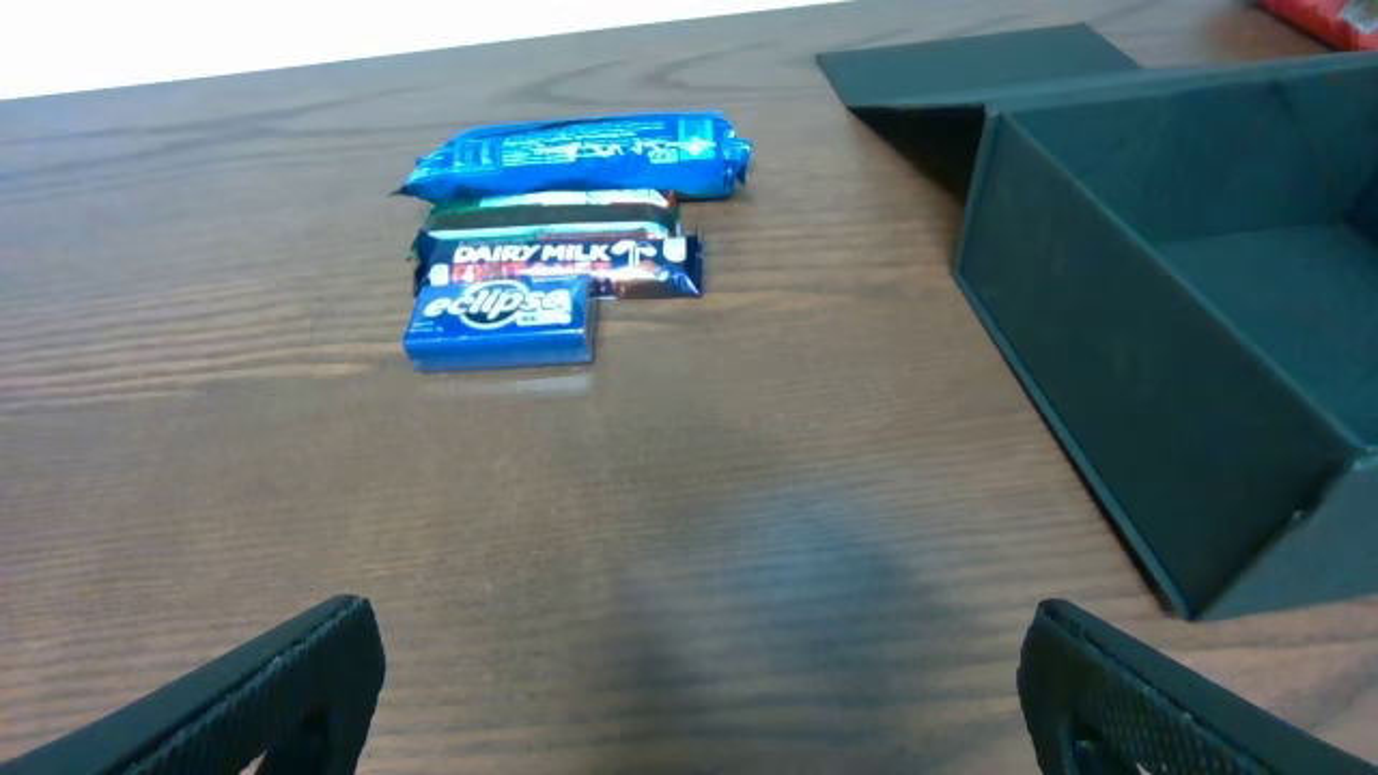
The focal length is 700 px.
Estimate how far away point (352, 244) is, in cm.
37.7
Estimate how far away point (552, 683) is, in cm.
21.7
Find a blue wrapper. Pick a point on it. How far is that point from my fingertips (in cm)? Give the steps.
Where the fingertips would meet: pixel (686, 634), depth ≈ 9.5 cm
Blue wrapper: pixel (672, 151), depth ≈ 35.3 cm
Forward = object depth - fingertip depth = 35.3 - 9.5 = 25.8 cm
Right of the fingertips ≈ -1.0 cm
Down from the fingertips ≈ -15.2 cm
Total distance = √(forward² + right² + down²) = √(25.8² + (-1.0)² + (-15.2)²) = 30.0 cm
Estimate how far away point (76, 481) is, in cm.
27.9
